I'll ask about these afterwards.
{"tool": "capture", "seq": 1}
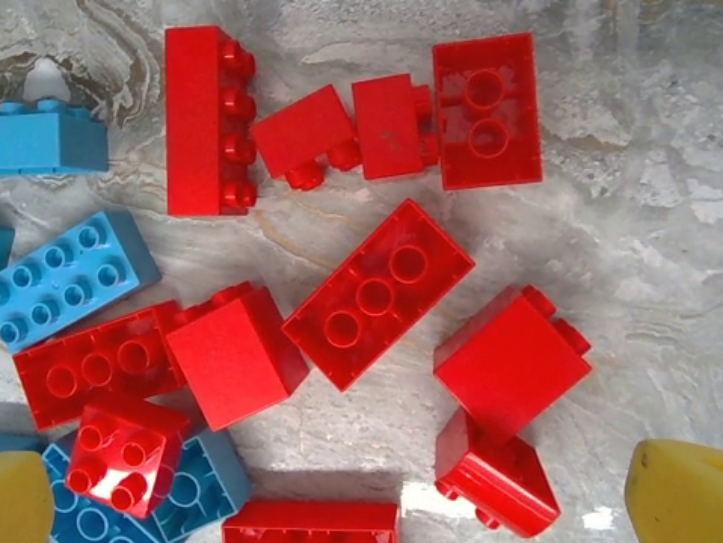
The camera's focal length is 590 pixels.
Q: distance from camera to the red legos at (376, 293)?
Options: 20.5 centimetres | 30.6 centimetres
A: 20.5 centimetres
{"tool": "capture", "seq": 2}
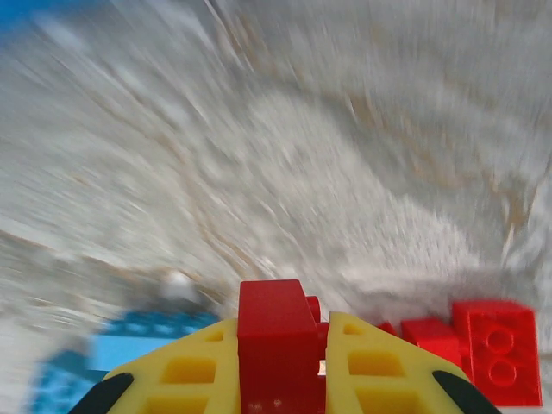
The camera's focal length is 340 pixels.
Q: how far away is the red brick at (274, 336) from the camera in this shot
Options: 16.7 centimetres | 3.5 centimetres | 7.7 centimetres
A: 7.7 centimetres
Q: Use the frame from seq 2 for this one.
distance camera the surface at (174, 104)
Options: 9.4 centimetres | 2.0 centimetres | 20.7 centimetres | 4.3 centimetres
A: 20.7 centimetres
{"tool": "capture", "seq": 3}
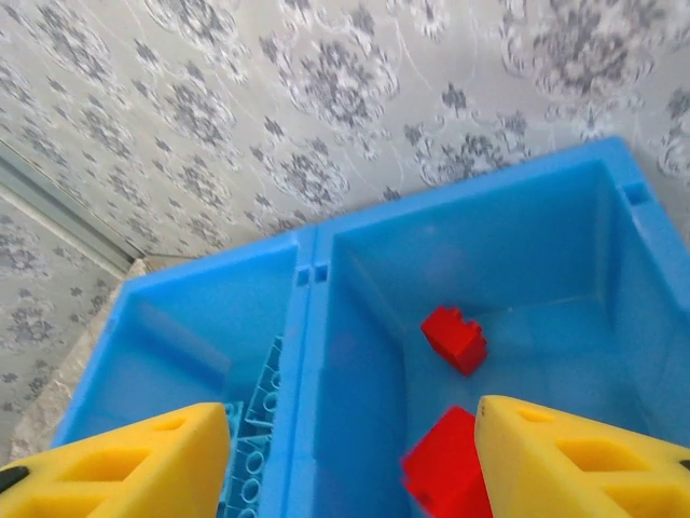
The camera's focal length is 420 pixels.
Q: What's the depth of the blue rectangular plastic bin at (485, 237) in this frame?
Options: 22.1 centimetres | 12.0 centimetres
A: 22.1 centimetres
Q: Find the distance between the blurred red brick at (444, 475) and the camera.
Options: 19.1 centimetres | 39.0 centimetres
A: 19.1 centimetres
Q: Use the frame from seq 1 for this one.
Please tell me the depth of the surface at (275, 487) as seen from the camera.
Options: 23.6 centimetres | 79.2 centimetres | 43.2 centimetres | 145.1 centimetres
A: 23.6 centimetres
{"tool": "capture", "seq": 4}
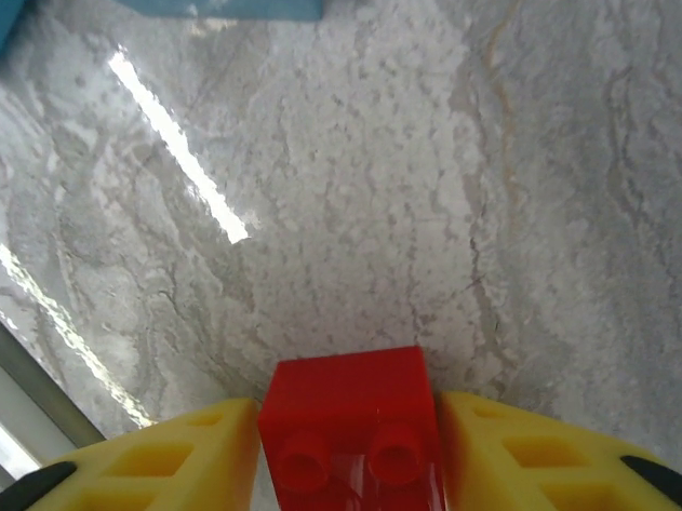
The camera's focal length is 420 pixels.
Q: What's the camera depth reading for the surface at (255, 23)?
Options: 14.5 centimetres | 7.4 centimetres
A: 7.4 centimetres
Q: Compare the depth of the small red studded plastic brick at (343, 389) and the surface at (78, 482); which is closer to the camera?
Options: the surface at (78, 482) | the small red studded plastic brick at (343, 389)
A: the surface at (78, 482)
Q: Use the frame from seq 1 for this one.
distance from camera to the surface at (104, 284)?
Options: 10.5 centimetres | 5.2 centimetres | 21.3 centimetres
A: 21.3 centimetres
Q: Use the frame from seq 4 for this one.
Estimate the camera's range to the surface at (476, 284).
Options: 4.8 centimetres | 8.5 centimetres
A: 8.5 centimetres
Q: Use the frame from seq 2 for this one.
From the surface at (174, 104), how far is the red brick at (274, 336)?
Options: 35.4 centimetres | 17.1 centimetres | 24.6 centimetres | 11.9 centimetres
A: 17.1 centimetres
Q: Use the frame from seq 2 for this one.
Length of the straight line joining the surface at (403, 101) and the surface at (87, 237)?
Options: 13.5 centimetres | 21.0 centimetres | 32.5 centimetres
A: 21.0 centimetres
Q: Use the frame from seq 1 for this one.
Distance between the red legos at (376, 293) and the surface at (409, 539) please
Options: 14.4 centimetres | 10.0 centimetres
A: 10.0 centimetres
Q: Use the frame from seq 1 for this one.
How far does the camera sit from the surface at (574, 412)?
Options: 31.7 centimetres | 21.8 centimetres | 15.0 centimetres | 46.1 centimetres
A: 21.8 centimetres
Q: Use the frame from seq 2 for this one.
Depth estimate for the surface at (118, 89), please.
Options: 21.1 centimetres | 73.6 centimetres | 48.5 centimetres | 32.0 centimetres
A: 21.1 centimetres
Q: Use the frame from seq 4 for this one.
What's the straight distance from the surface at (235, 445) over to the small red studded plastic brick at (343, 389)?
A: 2.1 centimetres
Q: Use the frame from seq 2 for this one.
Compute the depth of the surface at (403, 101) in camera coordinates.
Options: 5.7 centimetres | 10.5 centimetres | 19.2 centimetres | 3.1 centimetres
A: 19.2 centimetres
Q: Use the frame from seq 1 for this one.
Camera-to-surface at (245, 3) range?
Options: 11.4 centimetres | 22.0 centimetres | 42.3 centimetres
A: 22.0 centimetres
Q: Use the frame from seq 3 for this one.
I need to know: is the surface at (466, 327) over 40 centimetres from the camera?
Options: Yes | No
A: No
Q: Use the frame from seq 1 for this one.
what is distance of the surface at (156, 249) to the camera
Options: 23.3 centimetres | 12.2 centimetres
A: 23.3 centimetres
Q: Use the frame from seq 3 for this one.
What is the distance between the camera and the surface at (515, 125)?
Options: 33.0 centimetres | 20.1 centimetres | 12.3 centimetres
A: 20.1 centimetres
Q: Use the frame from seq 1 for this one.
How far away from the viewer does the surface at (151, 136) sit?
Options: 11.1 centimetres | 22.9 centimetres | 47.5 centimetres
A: 22.9 centimetres
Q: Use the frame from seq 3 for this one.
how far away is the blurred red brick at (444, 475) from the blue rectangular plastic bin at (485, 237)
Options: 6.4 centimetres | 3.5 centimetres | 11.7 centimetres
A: 11.7 centimetres
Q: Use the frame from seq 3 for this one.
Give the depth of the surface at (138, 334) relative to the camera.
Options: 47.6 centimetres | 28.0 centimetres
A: 28.0 centimetres
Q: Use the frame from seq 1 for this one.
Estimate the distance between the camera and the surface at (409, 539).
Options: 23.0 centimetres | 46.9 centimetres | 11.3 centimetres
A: 23.0 centimetres
